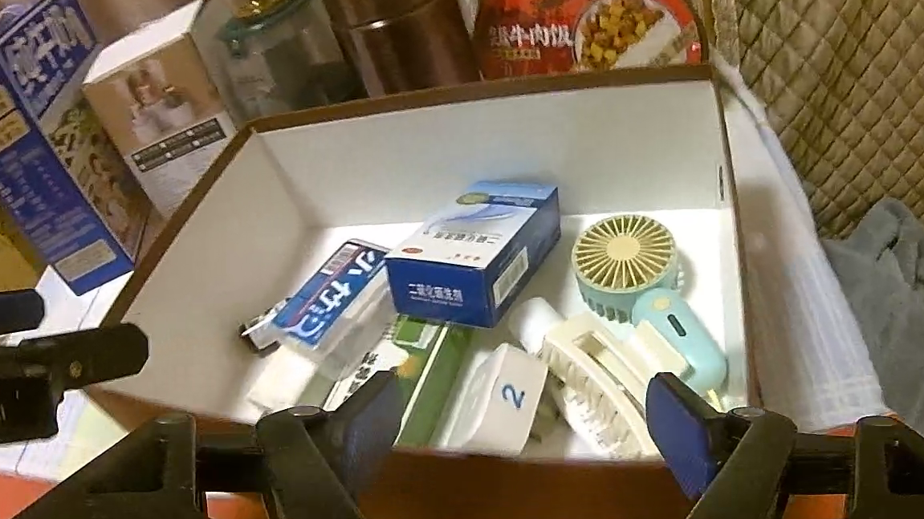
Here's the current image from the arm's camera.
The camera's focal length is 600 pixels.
Operator: How wide is the fan at (626, 255), so I know how far to open the claw?
Robot: approximately 6.6 centimetres
